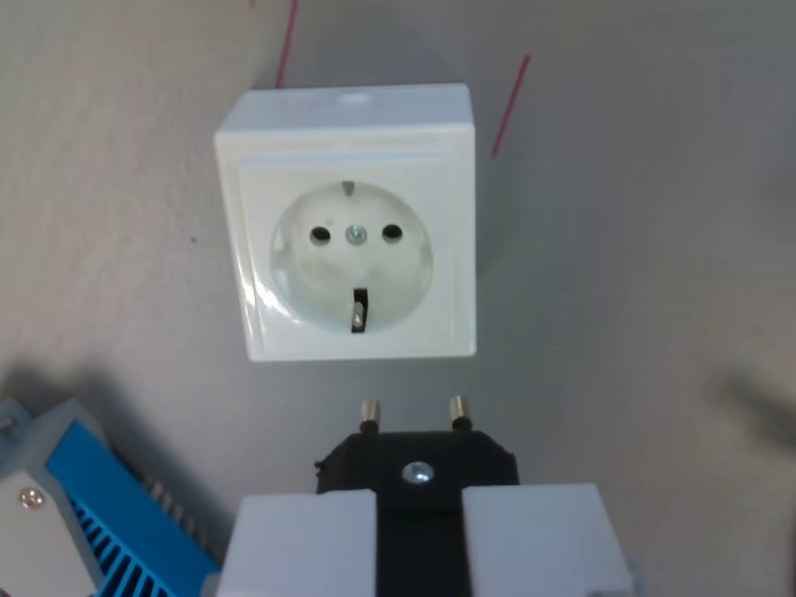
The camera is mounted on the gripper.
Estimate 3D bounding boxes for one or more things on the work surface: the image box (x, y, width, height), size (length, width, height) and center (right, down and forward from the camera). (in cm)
1. white power socket: [215, 85, 261, 276], [6.1, 5.8, 5.1], [-1.0, -2.3, 20.4] cm

